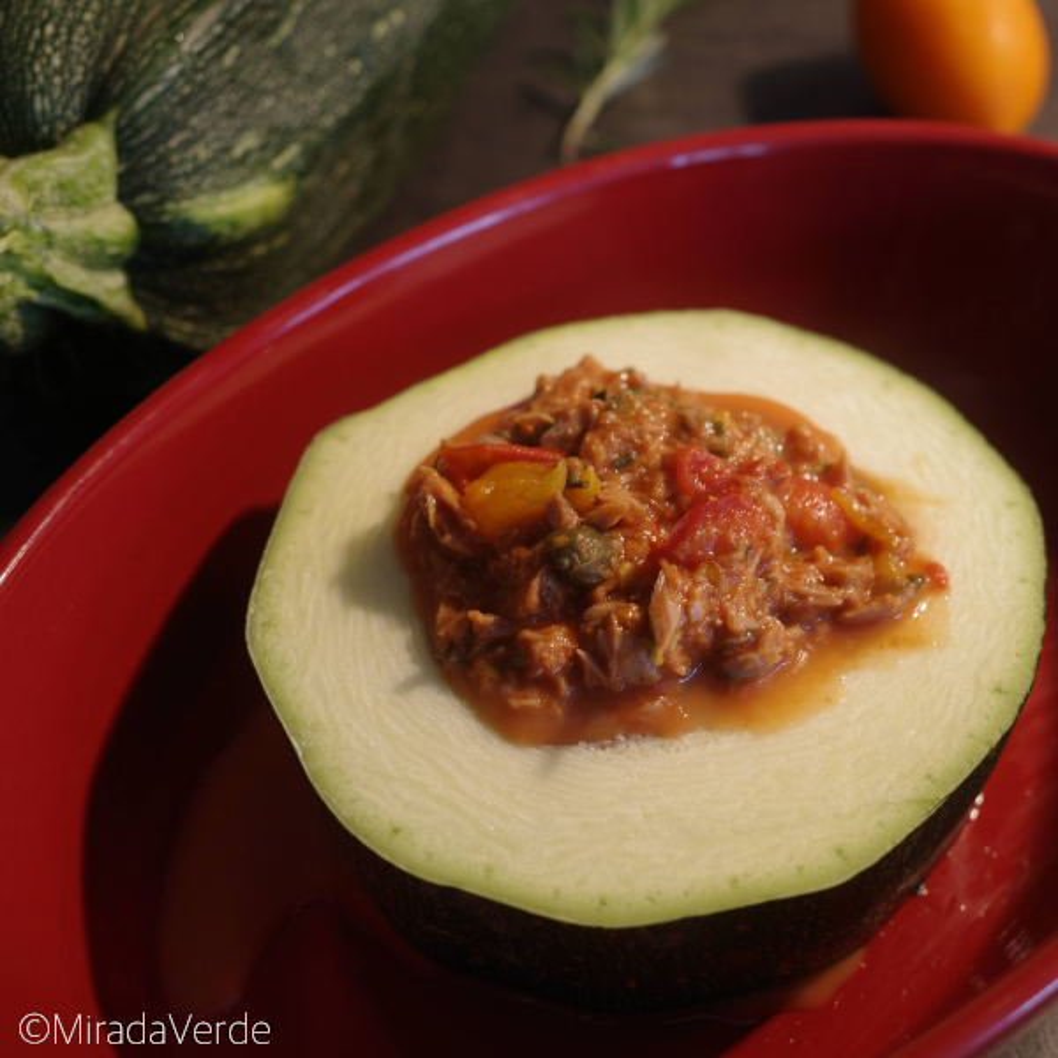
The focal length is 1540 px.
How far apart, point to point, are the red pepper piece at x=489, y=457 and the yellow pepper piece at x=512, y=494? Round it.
1 cm.
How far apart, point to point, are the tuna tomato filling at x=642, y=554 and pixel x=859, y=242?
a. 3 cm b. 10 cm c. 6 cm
b. 10 cm
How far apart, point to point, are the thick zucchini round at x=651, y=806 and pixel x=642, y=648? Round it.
2 cm.
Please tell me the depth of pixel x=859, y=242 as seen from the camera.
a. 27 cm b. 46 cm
a. 27 cm
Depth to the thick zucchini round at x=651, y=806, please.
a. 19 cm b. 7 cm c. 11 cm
a. 19 cm
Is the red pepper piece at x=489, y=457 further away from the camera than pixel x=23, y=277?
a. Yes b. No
b. No
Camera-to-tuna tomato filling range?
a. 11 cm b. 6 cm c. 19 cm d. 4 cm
c. 19 cm
